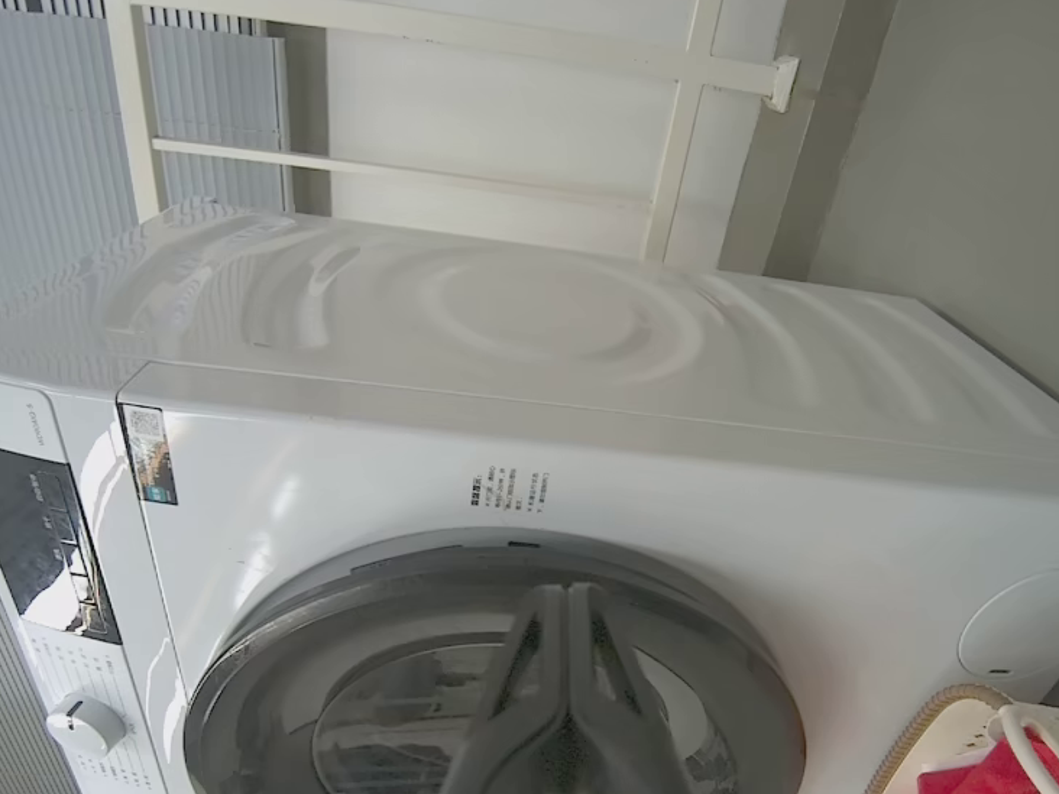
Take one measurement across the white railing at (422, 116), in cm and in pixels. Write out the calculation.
Physical size ≈ 78.3 cm
Edge pixels: (122, 116), (696, 116)
Apparent size = 696 - 122 = 574 px
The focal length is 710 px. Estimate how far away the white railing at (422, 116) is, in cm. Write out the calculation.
Distance from the camera = focal length * physical size / apparent size = 710 * 78.3 / 574 = 96.9 cm
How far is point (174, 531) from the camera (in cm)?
43.8
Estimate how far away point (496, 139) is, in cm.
104.7
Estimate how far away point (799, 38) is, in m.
0.94
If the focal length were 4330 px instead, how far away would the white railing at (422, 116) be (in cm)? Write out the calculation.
Distance from the camera = focal length * physical size / apparent size = 4330 * 78.3 / 574 = 590.7 cm
